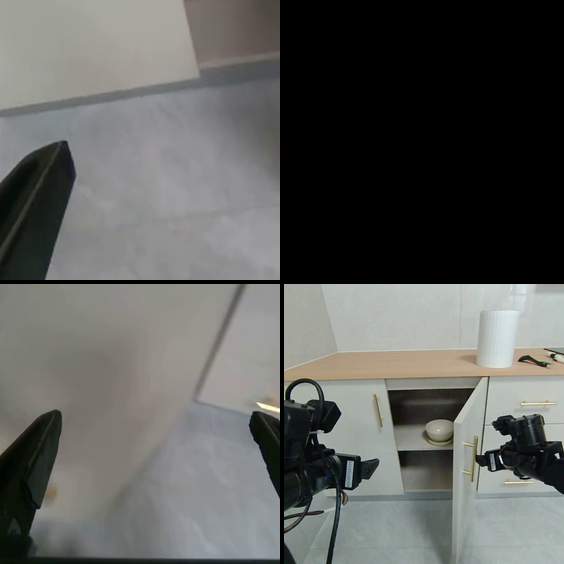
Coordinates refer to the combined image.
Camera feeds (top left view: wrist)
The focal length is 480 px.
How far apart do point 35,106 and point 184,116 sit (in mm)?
320

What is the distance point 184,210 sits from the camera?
35.35 inches

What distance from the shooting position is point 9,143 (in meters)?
1.055

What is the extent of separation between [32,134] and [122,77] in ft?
0.901

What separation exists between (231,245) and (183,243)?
9.0 centimetres

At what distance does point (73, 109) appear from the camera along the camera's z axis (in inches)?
41.62

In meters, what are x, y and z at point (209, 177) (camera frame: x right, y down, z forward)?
(0.138, 0.075, 0.917)

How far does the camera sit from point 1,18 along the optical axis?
2.430 feet

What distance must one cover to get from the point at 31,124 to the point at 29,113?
0.026 metres

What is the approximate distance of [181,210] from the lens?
2.950ft

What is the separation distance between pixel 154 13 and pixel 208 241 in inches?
16.22

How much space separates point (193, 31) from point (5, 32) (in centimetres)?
34.1

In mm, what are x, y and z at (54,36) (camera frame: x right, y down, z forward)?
(-131, -160, 783)

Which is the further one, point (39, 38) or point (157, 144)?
point (157, 144)

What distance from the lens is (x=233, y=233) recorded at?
2.803 feet

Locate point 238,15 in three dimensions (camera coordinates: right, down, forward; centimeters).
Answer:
(19.2, -24.0, 91.1)

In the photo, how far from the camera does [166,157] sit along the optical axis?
37.74 inches

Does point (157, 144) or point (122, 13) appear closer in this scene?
point (122, 13)

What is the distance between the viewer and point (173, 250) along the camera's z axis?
0.869 metres

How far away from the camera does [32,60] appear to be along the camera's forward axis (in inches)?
32.72
